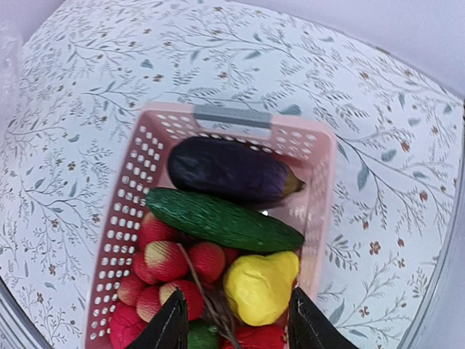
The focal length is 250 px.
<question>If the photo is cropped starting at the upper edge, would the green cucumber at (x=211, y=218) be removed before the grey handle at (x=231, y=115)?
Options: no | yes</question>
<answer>no</answer>
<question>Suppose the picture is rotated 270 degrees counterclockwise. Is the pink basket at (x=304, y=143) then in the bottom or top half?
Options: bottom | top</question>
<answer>bottom</answer>
